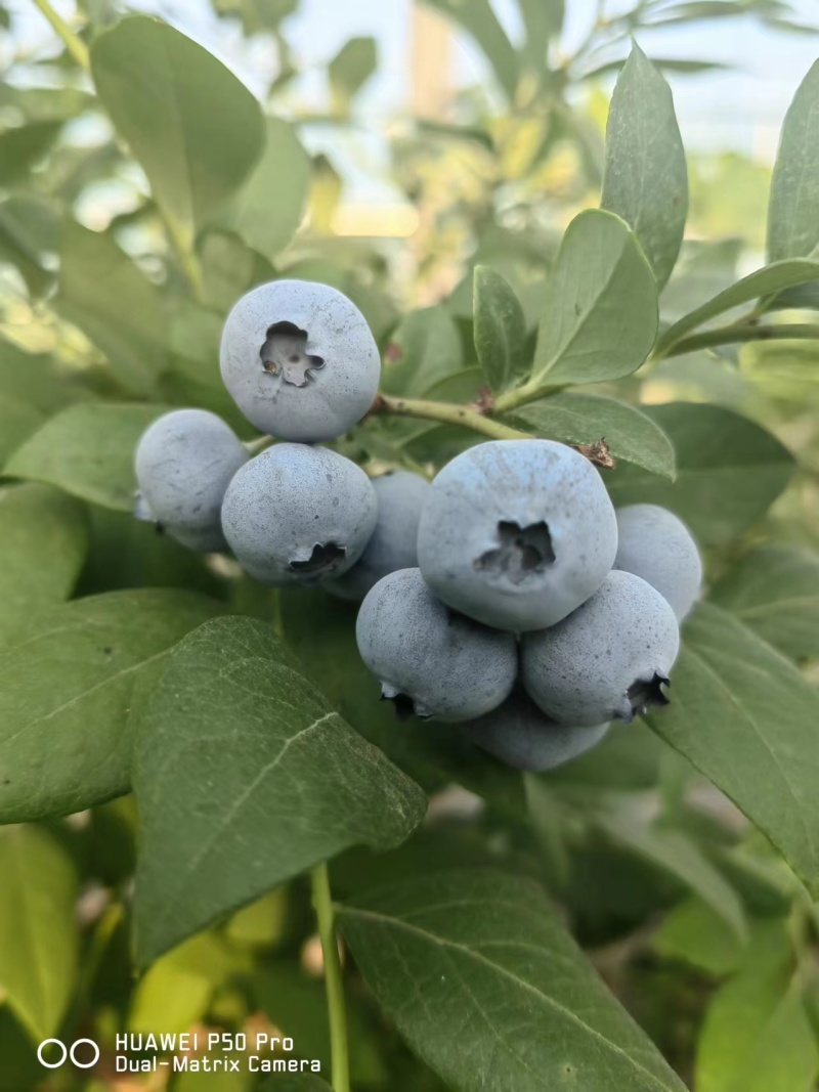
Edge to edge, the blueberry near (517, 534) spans 0.7 inches.
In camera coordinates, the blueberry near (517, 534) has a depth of 4.1 inches.
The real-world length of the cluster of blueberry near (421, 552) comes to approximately 2.1 inches.
